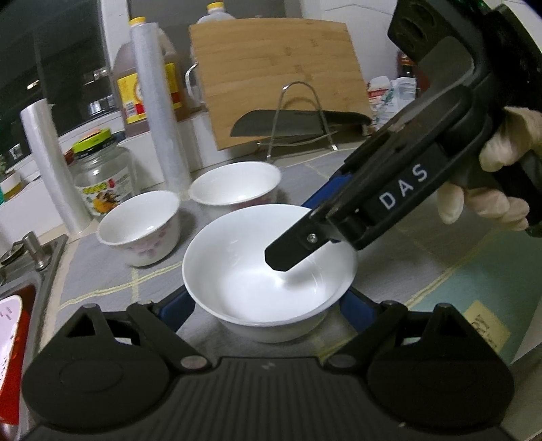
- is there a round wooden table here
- No.
- What's the 3D distance the bamboo cutting board @ [278, 78] to the spot at pixel [204, 44]? Reply in plain English. Don't guess: give "unknown" if it isn't shown.
- The distance of the bamboo cutting board @ [278, 78] from the spot at pixel [204, 44] is about 6.0in.
